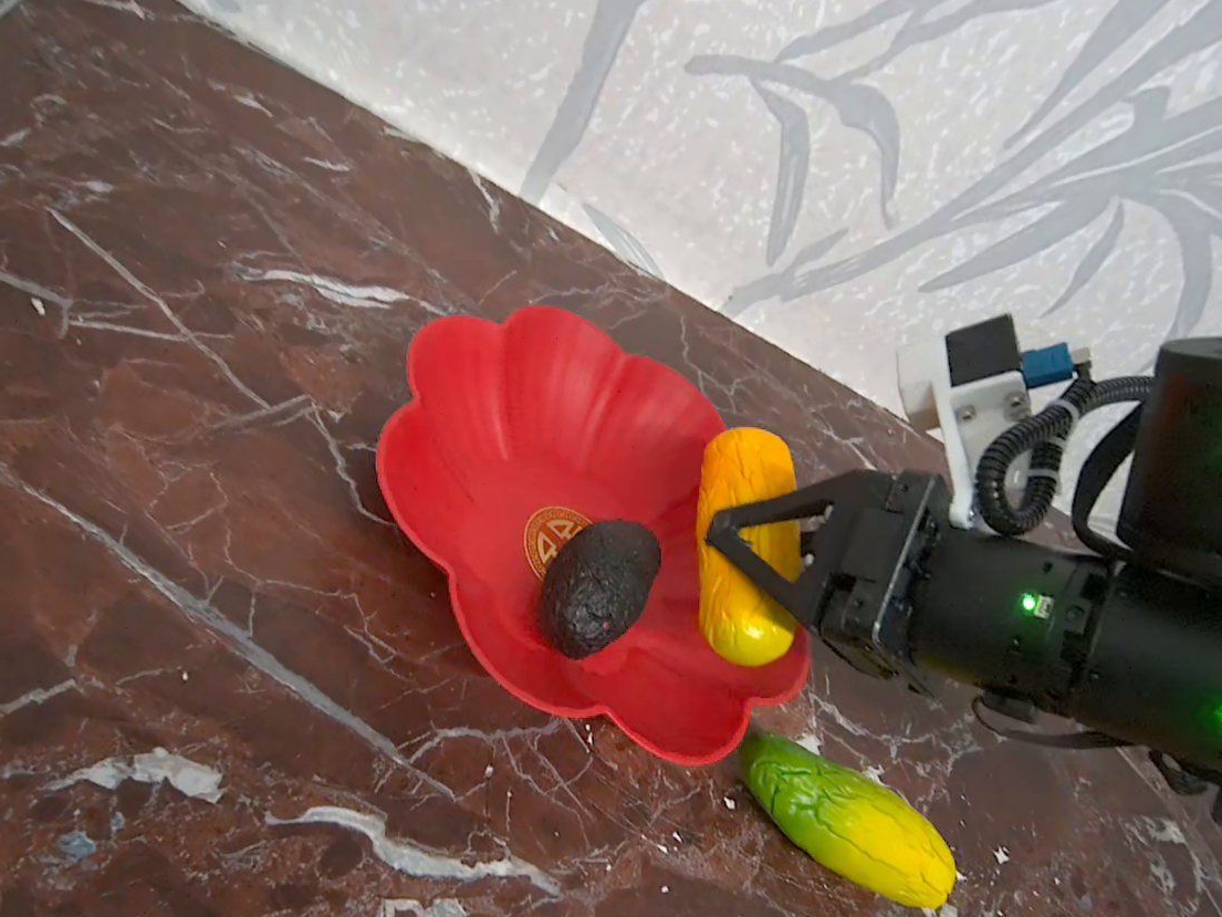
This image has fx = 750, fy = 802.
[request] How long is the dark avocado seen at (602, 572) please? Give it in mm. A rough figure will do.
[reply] 76 mm
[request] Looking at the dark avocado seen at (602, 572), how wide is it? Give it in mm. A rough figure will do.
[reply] 49 mm
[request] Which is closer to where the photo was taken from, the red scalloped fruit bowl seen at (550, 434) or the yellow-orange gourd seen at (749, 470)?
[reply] The yellow-orange gourd
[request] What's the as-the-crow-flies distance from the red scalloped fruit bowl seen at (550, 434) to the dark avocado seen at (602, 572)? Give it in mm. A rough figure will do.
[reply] 124 mm
